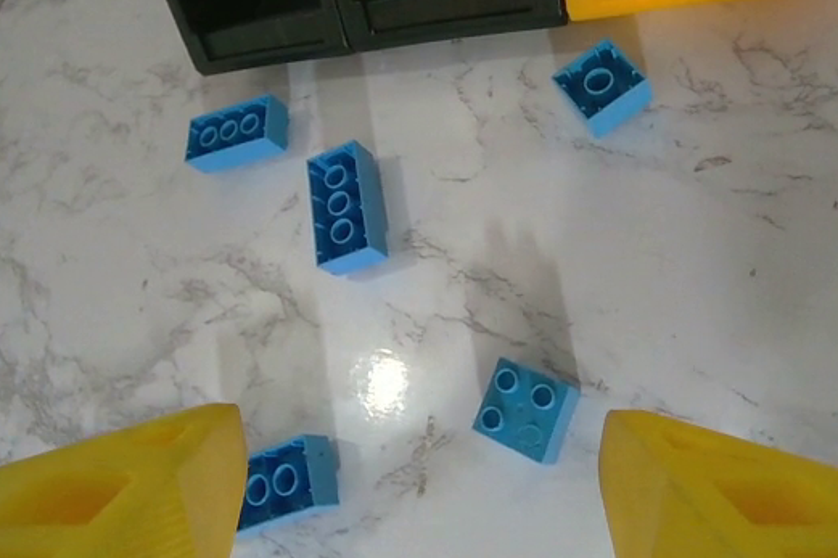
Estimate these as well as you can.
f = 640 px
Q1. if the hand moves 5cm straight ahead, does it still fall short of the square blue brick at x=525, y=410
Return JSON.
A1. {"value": true}

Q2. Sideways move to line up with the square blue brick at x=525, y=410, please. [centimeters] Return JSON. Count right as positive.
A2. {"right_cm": 4.0}

